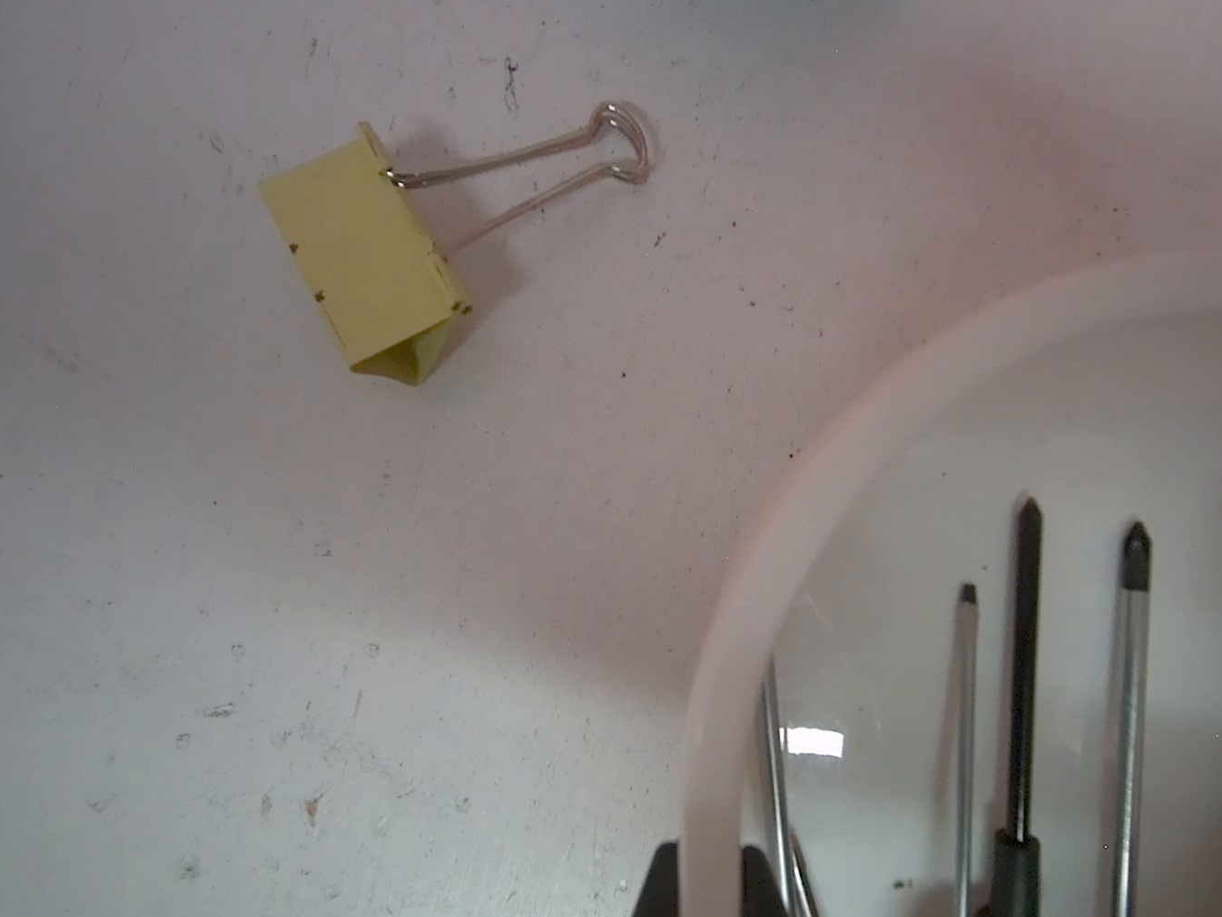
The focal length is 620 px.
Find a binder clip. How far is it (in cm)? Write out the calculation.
Position in the image: (391, 300)
Endpoints: (314, 297), (632, 110)
Size in pixels = sqrt((632 - 314)**2 + (297 - 110)**2) = 369 px
Real size ~ 9.8 cm
Depth = focal length * real size / size in pixels = 620 * 9.8 / 369 = 16.5 cm
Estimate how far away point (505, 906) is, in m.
0.162
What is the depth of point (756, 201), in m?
0.178
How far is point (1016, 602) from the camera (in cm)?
14.2
